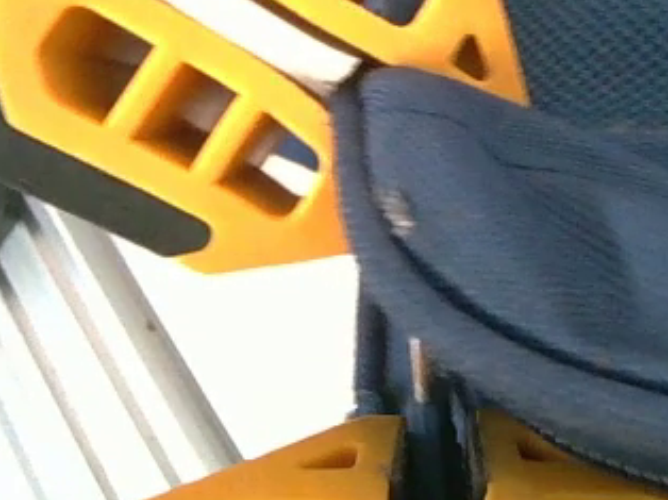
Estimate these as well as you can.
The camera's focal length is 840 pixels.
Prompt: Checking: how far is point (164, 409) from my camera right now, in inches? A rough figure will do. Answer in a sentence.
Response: The estimated depth of point (164, 409) from the camera is 13 inches.

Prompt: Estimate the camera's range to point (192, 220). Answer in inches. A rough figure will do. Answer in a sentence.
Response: The estimated depth of point (192, 220) from the camera is 4 inches.

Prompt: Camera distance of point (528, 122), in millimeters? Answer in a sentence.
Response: Point (528, 122) has a depth from the camera of 93 millimeters.

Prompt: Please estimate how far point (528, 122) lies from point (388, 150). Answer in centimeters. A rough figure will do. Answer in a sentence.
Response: The estimated distance from point (388, 150) to point (528, 122) is 2 centimeters.

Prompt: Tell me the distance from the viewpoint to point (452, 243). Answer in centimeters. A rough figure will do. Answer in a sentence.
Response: From the lens, point (452, 243) is about 8 centimeters away.

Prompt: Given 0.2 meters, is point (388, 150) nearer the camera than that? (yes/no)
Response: Yes

